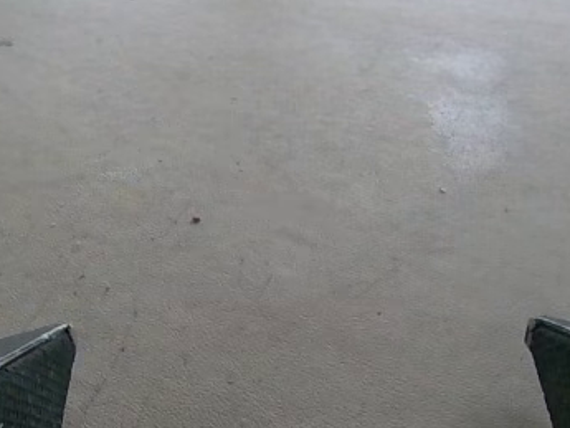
What's the range from the camera to the surface at (308, 167)? Roughly is fine.
Answer:
Looks like 159 mm.
What is the Euclidean distance between the surface at (50, 323) and the surface at (536, 189)? Roughly is fine.
Answer:
roughly 111 mm
Which lies at a shorter distance from the camera: the surface at (50, 323) or the surface at (536, 189)?
Answer:
The closer one is the surface at (50, 323).
Depth to the surface at (85, 222), please. Roughly is fine.
Answer:
I'd estimate 141 mm.
What is the Euclidean distance between the surface at (273, 389) and the surface at (537, 230)? Roughly is fine.
Answer:
Roughly 70 mm.
Where along the depth axis is the surface at (392, 184), counting from the camera? Roughly is fine.
Answer:
Maybe 154 mm.
